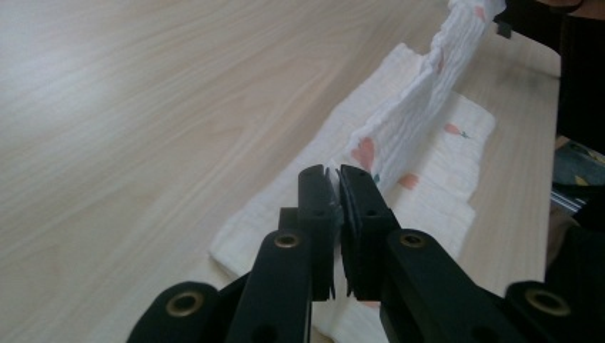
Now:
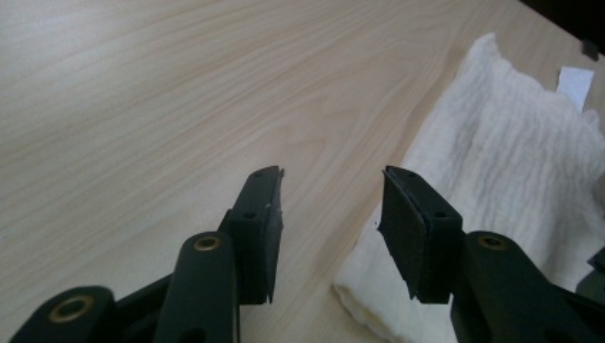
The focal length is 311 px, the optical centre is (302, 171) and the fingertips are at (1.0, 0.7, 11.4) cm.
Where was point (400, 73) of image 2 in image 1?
[315, 70]
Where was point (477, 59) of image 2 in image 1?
[395, 54]
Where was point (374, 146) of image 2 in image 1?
[285, 128]
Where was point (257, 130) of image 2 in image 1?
[186, 126]
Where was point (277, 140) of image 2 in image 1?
[202, 132]
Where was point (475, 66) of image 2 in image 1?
[392, 59]
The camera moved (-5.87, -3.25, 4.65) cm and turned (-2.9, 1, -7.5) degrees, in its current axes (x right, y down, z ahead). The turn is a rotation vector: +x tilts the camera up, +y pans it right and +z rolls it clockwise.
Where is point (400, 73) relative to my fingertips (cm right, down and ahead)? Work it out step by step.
Same point in image 1: (315, 70)
Lens distortion: small
With the camera's turn undone = (315, 70) rotated by (2.9, -1, 7.5) degrees = (324, 55)
Disparity in x = 324 - 400 = -76 px
Pixels from centre = 324 - 302 = 22 px
Depth = (focal length * move right - pixels from centre * move ahead) / disparity = (311 * (-5.87) - 22 * 4.65) / (-76) = (-1825.57 - 102.3) / (-76) = -1927.87 / (-76) = 25.4 cm
Right of the camera = (x - centre x) * depth / focal length = (400 - 302) * 25.4 / 311 = 8.0 cm
Down from the camera = (y - centre y) * depth / focal length = (73 - 171) * 25.4 / 311 = -8.0 cm
Offset = (right, down, depth) - fingertips = (8.0, -8.0, 25.4) - (1.0, 0.7, 11.4) = (7.0, -8.7, 14.0) cm
Would closing now pinch that exact spot? no
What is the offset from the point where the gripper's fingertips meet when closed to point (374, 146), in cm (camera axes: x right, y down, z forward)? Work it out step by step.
Same point in image 1: (285, 128)
Lens distortion: small
With the camera's turn undone = (285, 128) rotated by (2.9, -1, 7.5) degrees = (286, 110)
Disparity in x = 286 - 374 = -88 px
Pixels from centre = 286 - 302 = -16 px
Depth = (focal length * move right - pixels from centre * move ahead) / disparity = (311 * (-5.87) - (-16) * 4.65) / (-88) = (-1825.57 - (-74.4)) / (-88) = -1751.17 / (-88) = 19.9 cm
Right of the camera = (x - centre x) * depth / focal length = (374 - 302) * 19.9 / 311 = 4.6 cm
Down from the camera = (y - centre y) * depth / focal length = (146 - 171) * 19.9 / 311 = -1.6 cm
Offset = (right, down, depth) - fingertips = (4.6, -1.6, 19.9) - (1.0, 0.7, 11.4) = (3.6, -2.3, 8.5) cm
Would closing now pinch that exact spot? no
